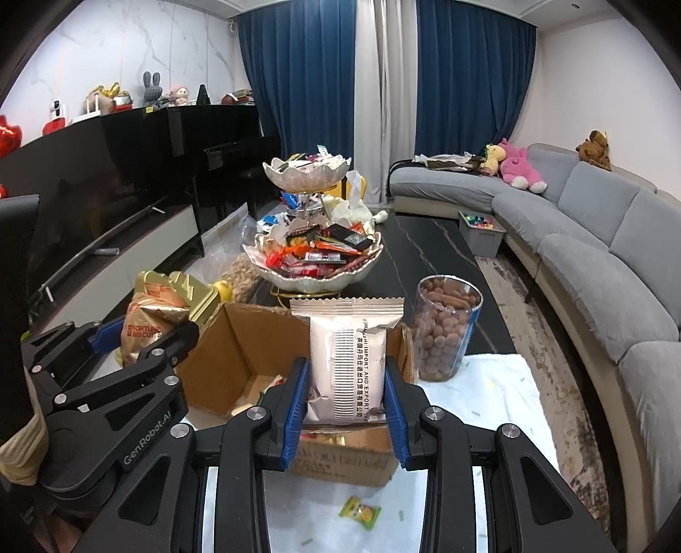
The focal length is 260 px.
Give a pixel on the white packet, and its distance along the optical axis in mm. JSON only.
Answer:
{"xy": [347, 370], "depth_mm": 96}

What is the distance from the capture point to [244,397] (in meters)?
0.35

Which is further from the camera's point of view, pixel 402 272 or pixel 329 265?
pixel 402 272

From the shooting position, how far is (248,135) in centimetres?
216.4

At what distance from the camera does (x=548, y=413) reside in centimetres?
64.8

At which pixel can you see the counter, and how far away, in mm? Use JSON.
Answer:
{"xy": [426, 255], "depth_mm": 726}

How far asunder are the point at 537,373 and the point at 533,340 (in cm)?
19.5

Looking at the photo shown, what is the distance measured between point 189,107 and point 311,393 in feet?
6.76

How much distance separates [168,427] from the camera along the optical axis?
8.1 cm

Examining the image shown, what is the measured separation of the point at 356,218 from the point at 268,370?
50.3 cm

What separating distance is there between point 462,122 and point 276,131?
1855 mm

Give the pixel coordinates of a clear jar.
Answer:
[445,328]

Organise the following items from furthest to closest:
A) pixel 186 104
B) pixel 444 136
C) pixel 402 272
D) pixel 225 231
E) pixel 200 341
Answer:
pixel 444 136
pixel 186 104
pixel 402 272
pixel 225 231
pixel 200 341

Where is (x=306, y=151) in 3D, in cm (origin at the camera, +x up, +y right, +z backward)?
(136.7, -37.0, -226.1)

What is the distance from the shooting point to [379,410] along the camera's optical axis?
0.10 m

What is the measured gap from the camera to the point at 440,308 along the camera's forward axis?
31.8cm

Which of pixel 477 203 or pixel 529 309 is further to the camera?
pixel 477 203

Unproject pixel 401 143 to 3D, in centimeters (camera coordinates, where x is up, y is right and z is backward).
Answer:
(143.9, 54.8, -218.7)

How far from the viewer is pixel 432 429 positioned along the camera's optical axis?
0.224 ft

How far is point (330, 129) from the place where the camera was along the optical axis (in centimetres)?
211.9
